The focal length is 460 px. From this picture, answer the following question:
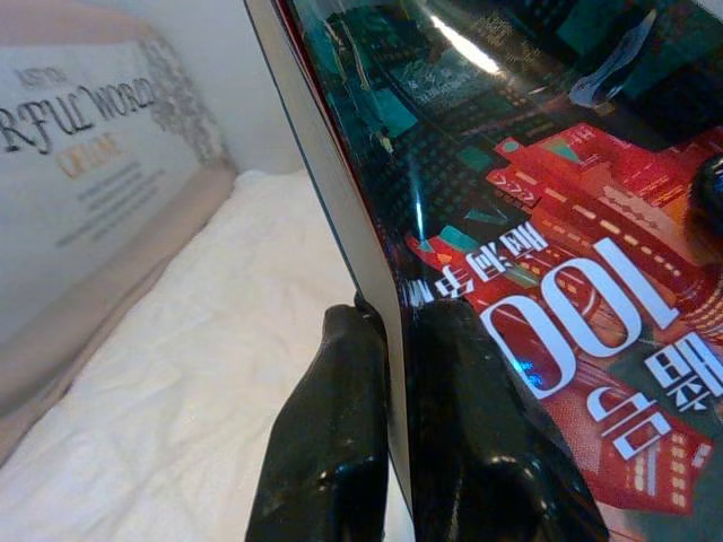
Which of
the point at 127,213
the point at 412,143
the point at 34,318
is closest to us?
the point at 412,143

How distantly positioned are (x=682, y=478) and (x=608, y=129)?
0.315 feet

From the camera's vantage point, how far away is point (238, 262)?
30.39 inches

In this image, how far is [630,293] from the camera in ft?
0.40

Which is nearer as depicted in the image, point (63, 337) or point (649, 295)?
point (649, 295)

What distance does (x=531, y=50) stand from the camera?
14.0 centimetres

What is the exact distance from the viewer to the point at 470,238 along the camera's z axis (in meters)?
0.12

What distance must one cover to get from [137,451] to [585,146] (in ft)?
1.44

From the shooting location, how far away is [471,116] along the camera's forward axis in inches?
5.50

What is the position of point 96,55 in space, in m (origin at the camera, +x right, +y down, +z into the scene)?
(-0.500, -0.408, 0.859)

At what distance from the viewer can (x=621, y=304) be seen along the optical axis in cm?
11.9

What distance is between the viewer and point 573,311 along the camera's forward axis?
118 mm

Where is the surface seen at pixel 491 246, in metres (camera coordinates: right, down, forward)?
(0.035, -0.007, 0.124)

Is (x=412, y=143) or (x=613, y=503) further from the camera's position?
(x=412, y=143)

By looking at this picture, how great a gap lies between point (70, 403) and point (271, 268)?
31.7cm

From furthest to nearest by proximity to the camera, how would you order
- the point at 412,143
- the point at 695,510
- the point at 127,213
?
the point at 127,213
the point at 412,143
the point at 695,510

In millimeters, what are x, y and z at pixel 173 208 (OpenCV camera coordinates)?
(-379, -128, 921)

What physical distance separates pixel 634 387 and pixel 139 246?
32.22 inches

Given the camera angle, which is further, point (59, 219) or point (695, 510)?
point (59, 219)

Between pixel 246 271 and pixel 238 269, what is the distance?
20mm

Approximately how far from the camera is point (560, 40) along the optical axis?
0.460ft

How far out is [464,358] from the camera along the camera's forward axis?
69 millimetres

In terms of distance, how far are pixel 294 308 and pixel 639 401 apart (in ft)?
1.67
